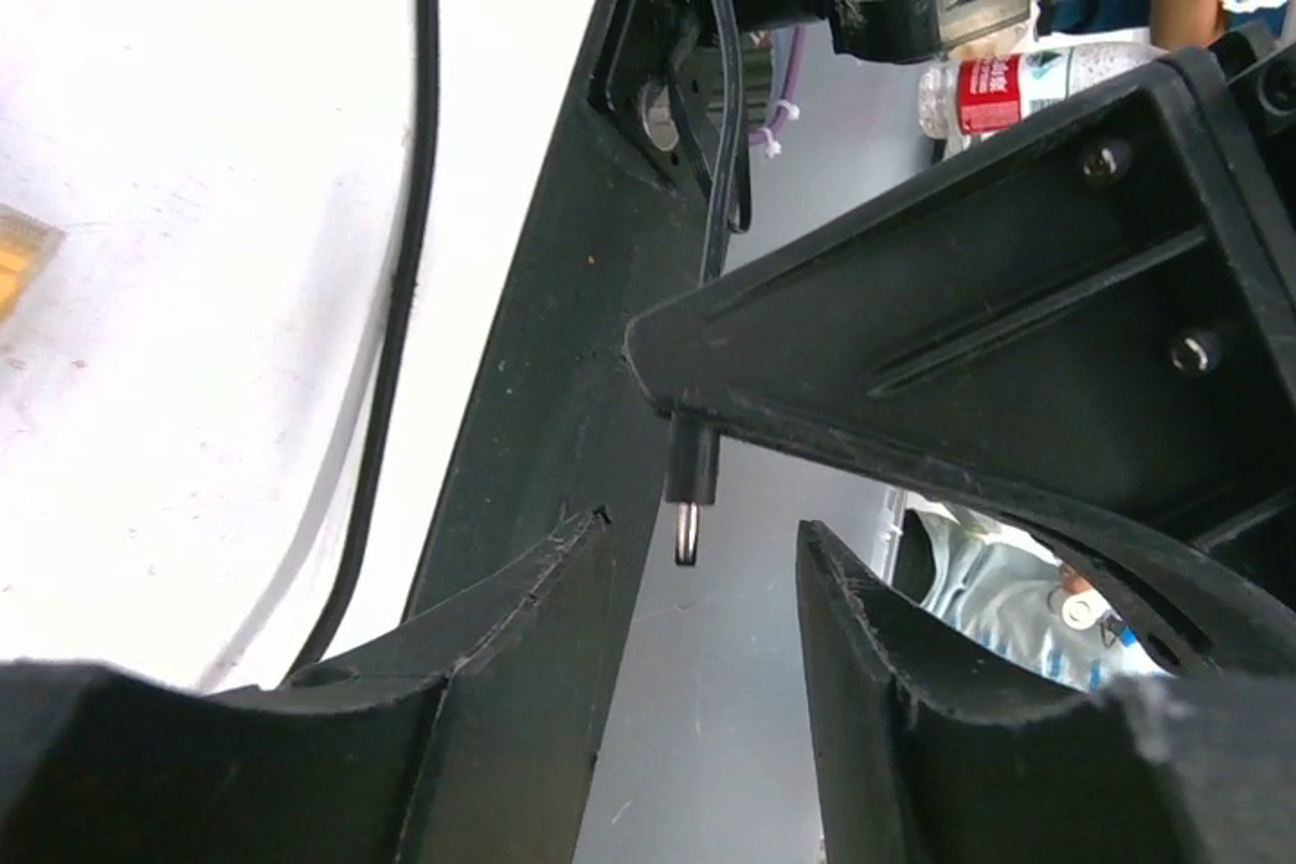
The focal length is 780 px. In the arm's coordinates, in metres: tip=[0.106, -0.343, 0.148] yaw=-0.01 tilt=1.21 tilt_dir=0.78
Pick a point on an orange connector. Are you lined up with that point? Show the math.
Orange connector: at (15, 243)
Going straight down, the gripper lands at: (701, 530)
Error right in the picture ≈ -0.054 m
Error up in the picture ≈ 0.054 m
Picture right, in the arm's axes = (cos(yaw), sin(yaw)) = (cos(-0.01), sin(-0.01)) = (1.000, -0.010)
Picture up, in the arm's axes = (-sin(yaw), cos(yaw)) = (0.010, 1.000)
Move = error right * picture right + error up * picture up = -0.054 * (1.000, -0.010) + 0.054 * (0.010, 1.000) = (-0.053, 0.055) m
New position = tip + move = (0.106, -0.343) + (-0.053, 0.055) = (0.053, -0.288) m
Length of the move = sqrt((-0.053)^2 + 0.055^2) = 0.076 m
Lined up (within 0.02 m)? 0.076 >= 0.02, so no
